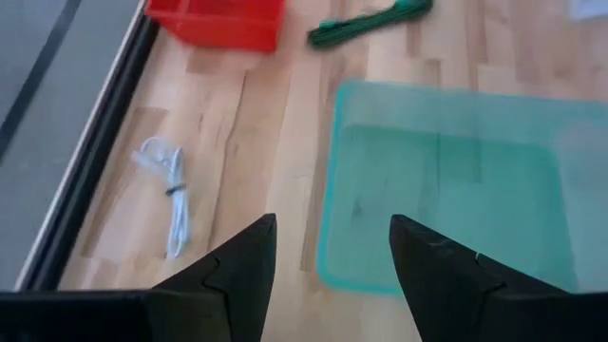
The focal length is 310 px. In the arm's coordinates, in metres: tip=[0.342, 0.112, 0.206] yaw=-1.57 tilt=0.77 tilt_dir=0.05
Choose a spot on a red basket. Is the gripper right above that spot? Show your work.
Red basket: at (237, 24)
Where the gripper would land: (329, 280)
Offset right in the picture ≈ -0.091 m
Offset up in the picture ≈ 0.258 m
Picture right, in the arm's axes = (cos(yaw), sin(yaw)) = (cos(-1.57), sin(-1.57)) = (0.001, -1.000)
Picture up, in the arm's axes = (-sin(yaw), cos(yaw)) = (1.000, 0.001)
Move = offset right · picture right + offset up · picture up = -0.091 · (0.001, -1.000) + 0.258 · (1.000, 0.001) = (0.258, 0.091) m
Goal = tip + move = (0.342, 0.112) + (0.258, 0.091) = (0.600, 0.203) m
Length of the move = √(0.258² + 0.091²) = 0.274 m
Lined up (within 0.02 m)? 0.274 ≥ 0.02, so no
